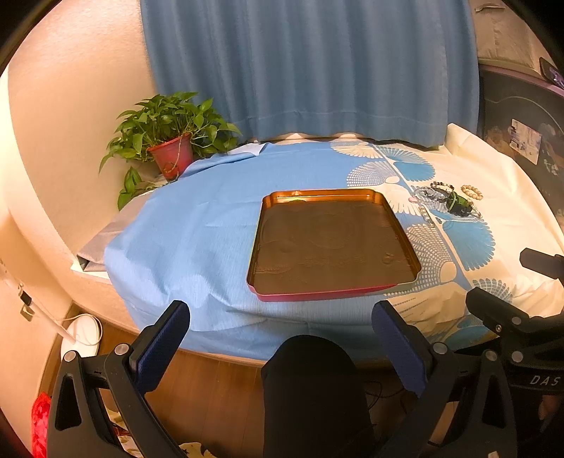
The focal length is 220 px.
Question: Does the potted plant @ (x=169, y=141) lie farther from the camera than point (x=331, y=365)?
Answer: Yes.

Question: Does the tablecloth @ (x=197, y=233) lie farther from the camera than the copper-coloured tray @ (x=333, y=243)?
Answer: Yes.

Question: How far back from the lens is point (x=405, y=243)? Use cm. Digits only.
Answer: 30.4

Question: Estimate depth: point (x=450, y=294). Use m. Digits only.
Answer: 0.230

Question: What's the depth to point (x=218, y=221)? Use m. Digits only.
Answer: 0.419

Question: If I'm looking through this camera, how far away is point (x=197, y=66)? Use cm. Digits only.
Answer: 54.5

